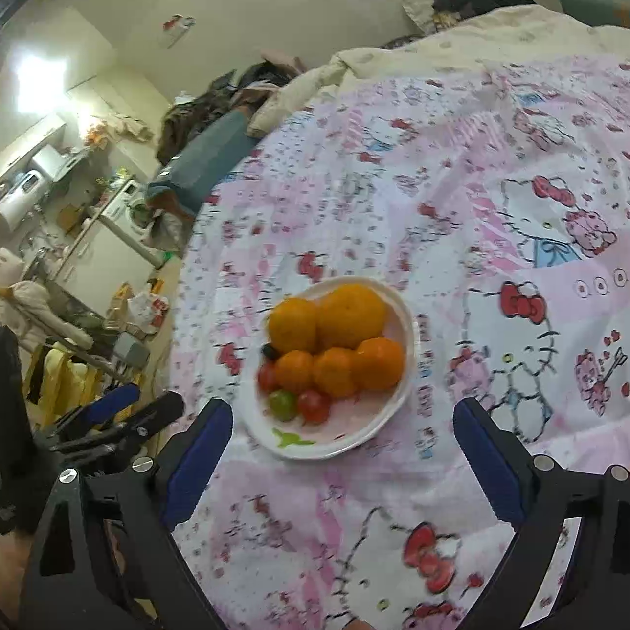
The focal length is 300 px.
I'd like the distance from the camera to the white plate.
a. 61.7 centimetres
b. 25.7 centimetres
c. 39.8 centimetres
Answer:
b
will need to grip the small red tomato at (312, 403), how wide is it
a. 4.8 centimetres
b. 3.0 centimetres
Answer:
b
camera to the small red tomato at (312, 403) distance pls
a. 53.8 centimetres
b. 26.4 centimetres
c. 109.6 centimetres
d. 223.1 centimetres
Answer:
b
